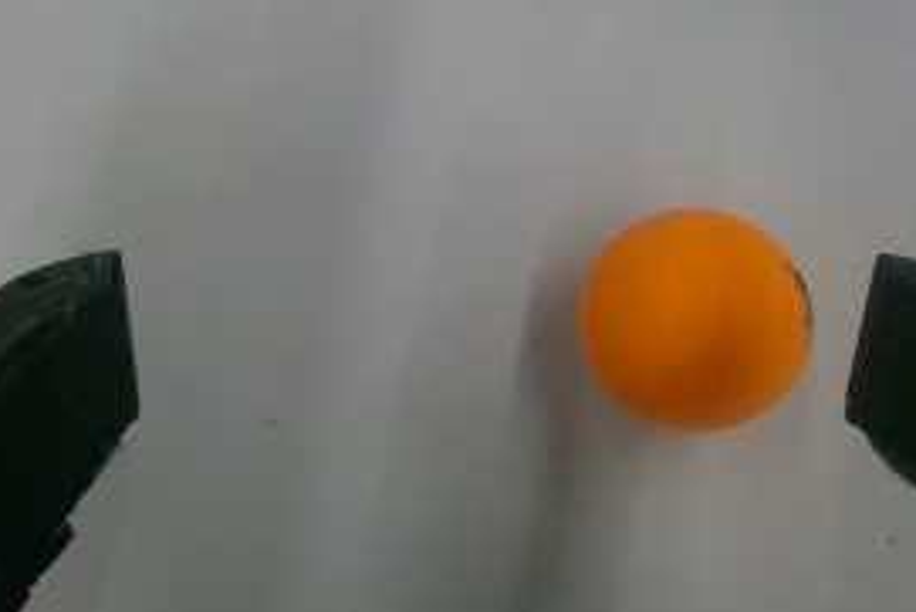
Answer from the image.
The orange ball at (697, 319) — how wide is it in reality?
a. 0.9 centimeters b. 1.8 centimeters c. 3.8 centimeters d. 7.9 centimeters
c
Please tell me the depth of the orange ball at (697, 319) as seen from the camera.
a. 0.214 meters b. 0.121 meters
b
